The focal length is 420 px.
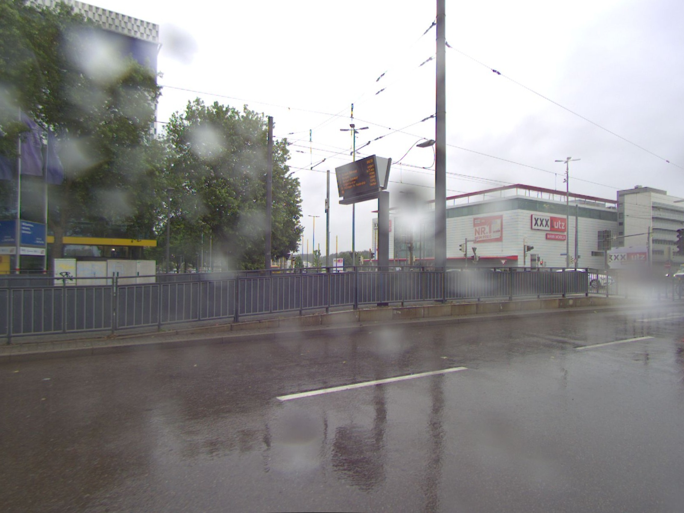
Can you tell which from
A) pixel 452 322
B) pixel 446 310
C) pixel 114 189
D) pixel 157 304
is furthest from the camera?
pixel 114 189

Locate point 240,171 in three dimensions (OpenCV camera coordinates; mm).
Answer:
(-9282, -7487, 38058)

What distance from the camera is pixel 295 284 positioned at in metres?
8.89

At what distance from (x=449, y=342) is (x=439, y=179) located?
13.9ft

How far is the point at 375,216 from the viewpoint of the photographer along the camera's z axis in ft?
33.7

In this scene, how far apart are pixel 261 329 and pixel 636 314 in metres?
16.7

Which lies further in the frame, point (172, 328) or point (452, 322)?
point (452, 322)

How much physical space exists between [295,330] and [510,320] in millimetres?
7460

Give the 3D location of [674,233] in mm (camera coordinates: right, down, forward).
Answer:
(17744, -1189, 23504)

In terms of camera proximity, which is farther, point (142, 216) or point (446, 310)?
point (142, 216)

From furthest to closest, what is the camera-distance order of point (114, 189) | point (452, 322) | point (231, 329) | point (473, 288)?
point (114, 189) → point (473, 288) → point (452, 322) → point (231, 329)

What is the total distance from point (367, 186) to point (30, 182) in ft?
101

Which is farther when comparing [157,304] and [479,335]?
[479,335]

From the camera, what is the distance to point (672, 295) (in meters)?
20.9

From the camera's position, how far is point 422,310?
10735 millimetres

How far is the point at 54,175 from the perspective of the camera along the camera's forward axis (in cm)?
2832

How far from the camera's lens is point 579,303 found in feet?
47.5

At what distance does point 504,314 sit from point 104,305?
976 centimetres

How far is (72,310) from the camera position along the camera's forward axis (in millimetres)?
6506

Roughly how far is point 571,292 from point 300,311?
420 inches

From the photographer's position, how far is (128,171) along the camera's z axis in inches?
1272

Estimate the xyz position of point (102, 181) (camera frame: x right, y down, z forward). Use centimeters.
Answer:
(-1951, -590, 3329)

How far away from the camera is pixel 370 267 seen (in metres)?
9.97
